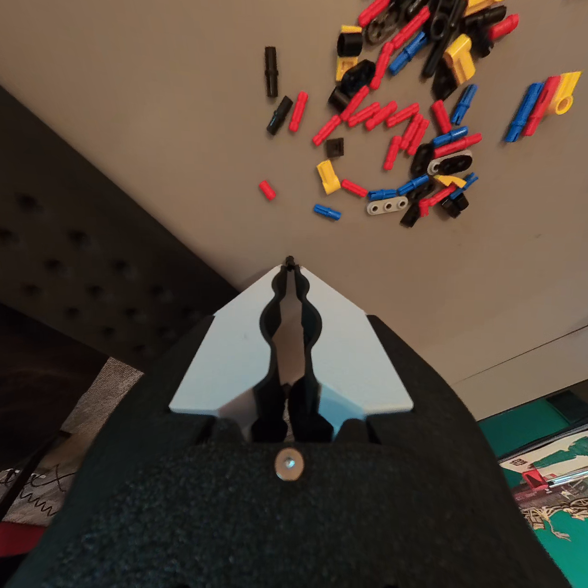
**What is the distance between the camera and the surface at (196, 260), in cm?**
15.0

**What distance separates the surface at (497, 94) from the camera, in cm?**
12.1

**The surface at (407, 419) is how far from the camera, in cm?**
6.1

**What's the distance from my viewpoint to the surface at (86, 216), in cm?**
11.8

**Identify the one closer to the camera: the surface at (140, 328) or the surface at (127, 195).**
surface at (127, 195)

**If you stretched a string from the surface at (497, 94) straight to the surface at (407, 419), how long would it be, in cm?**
15.9

